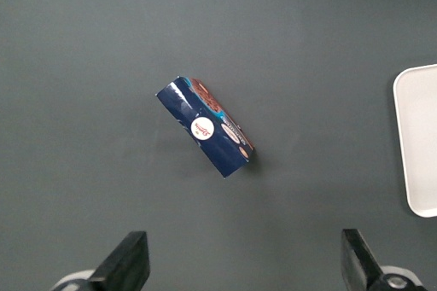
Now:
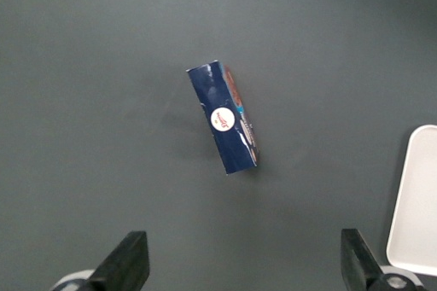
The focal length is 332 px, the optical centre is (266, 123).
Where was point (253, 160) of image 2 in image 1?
[244, 156]
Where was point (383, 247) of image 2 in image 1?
[404, 200]
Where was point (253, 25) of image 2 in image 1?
[208, 32]
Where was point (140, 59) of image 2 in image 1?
[118, 99]
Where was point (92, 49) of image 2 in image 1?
[73, 105]
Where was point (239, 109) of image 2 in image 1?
[218, 114]
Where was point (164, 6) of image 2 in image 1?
[122, 44]
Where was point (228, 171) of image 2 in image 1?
[224, 175]
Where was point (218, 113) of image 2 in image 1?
[196, 124]
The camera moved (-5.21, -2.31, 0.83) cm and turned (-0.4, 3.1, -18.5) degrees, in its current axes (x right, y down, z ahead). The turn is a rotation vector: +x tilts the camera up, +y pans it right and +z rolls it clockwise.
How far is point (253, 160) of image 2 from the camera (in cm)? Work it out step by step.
Match in image 1: (244, 156)
Lens distortion: small
Without the rotation = (244, 156) rotated by (0.4, -3.1, 18.5) degrees = (217, 142)
Shift in x = 217 - 253 = -36 px
Pixels from centre = 217 - 266 = -49 px
Depth = (focal length * move right - pixels from centre * move ahead) / shift = (332 * (-5.21) - (-49) * 0.83) / (-36) = (-1729.72 - (-40.67)) / (-36) = -1689.05 / (-36) = 46.9 cm
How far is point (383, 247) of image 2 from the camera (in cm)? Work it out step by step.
Match in image 1: (404, 200)
Lens distortion: small
Without the rotation = (404, 200) rotated by (0.4, -3.1, 18.5) degrees = (353, 232)
Shift in x = 353 - 383 = -30 px
Pixels from centre = 353 - 266 = 87 px
Depth = (focal length * move right - pixels from centre * move ahead) / shift = (332 * (-5.21) - 87 * 0.83) / (-30) = (-1729.72 - 72.21) / (-30) = -1801.93 / (-30) = 60.1 cm
